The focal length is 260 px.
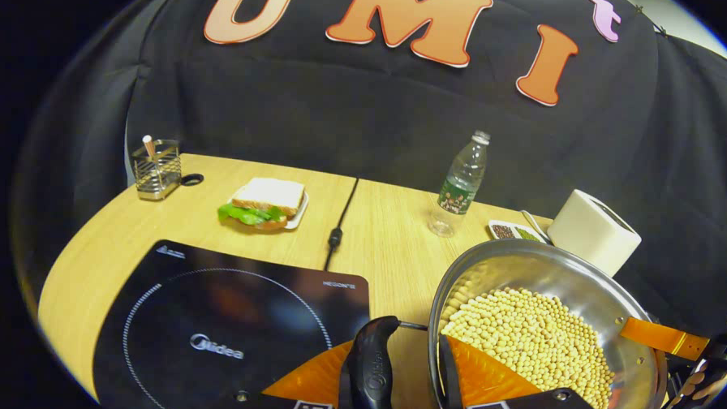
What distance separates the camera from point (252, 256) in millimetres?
334

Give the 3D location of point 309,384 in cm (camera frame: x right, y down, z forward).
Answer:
(-2.6, 8.2, 8.1)

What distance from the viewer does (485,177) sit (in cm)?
70.5

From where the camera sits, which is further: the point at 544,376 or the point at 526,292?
the point at 526,292

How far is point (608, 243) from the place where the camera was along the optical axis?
340 millimetres

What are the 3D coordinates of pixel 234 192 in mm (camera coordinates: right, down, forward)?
(-264, -31, 485)

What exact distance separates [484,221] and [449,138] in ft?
0.92

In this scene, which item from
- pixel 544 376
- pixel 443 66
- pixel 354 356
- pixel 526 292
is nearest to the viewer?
pixel 354 356

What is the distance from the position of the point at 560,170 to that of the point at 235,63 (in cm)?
104.7

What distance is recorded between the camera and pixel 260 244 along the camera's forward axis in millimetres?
360

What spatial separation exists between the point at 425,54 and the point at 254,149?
1.816 feet

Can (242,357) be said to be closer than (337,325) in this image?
Yes

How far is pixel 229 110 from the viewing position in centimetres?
63.6

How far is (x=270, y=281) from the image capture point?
0.24m

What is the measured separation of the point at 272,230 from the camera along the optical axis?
396mm

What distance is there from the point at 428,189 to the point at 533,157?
13.92 inches

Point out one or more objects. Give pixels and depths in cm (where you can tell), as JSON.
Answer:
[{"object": "desk", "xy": [385, 226], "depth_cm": 47.8}, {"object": "sandwich", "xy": [263, 202], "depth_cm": 38.8}, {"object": "pot", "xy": [531, 283], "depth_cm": 23.3}, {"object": "water bottle", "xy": [459, 184]}, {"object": "induction cooktop", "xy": [222, 332], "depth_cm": 17.3}]

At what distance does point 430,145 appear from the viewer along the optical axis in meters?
0.69
